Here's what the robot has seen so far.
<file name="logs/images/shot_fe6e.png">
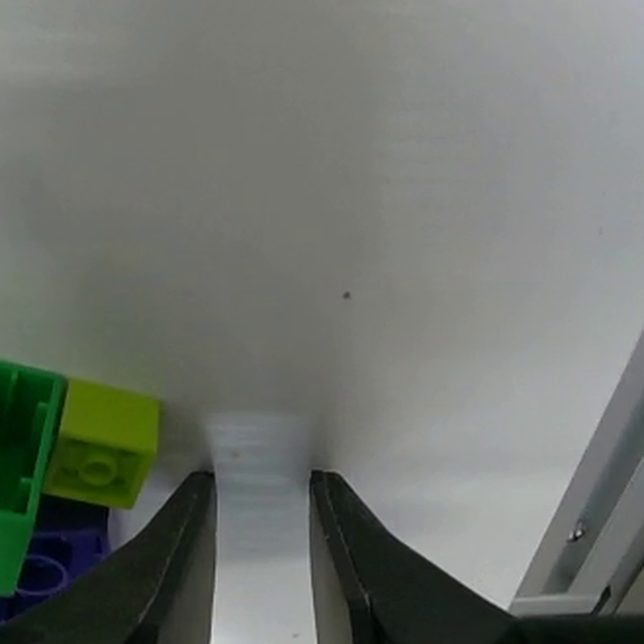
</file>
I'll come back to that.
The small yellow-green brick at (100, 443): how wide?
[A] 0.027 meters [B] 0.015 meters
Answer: [B] 0.015 meters
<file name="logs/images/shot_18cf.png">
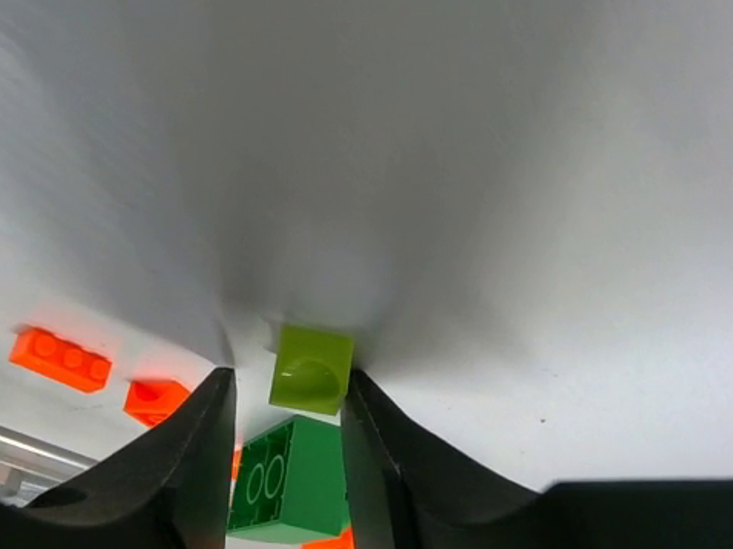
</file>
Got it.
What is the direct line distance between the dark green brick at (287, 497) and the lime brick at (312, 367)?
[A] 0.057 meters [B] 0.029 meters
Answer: [A] 0.057 meters
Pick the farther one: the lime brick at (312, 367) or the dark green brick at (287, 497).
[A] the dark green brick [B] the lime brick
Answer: [A] the dark green brick
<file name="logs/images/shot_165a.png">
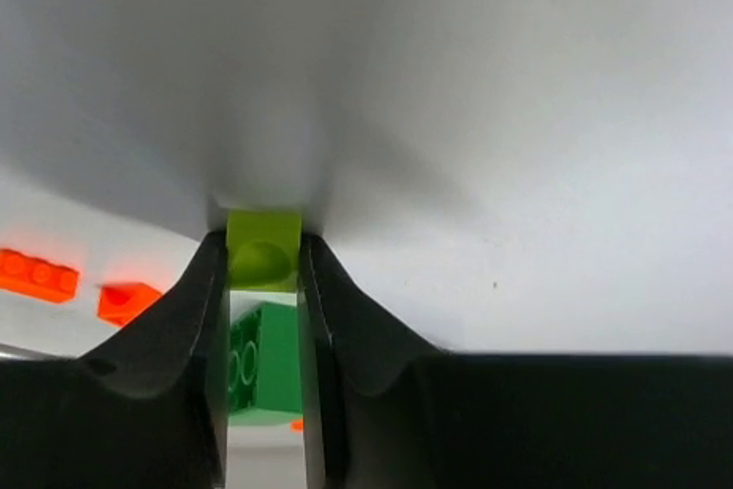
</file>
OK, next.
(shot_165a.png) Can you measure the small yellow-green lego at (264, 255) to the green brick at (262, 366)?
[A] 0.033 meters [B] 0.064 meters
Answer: [B] 0.064 meters
